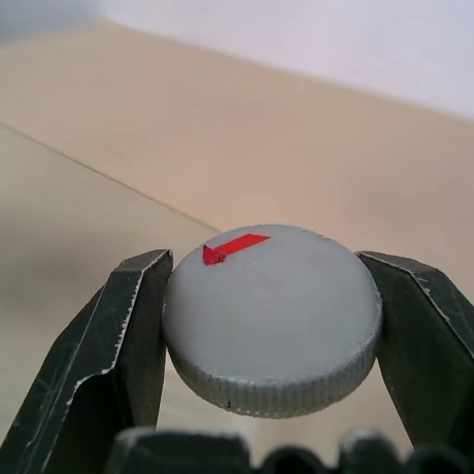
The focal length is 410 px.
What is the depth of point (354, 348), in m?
0.076
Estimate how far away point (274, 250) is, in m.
0.099
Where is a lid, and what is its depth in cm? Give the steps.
Position in the image: (272, 317)
Endpoints: (163, 321), (381, 321)
Size in the image = 381 - 163 = 218 px
True size ≈ 4.5 cm
Distance from the camera = focal length · true size / size in the image = 410 · 4.5 / 218 = 8.5 cm
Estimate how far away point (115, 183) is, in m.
0.381
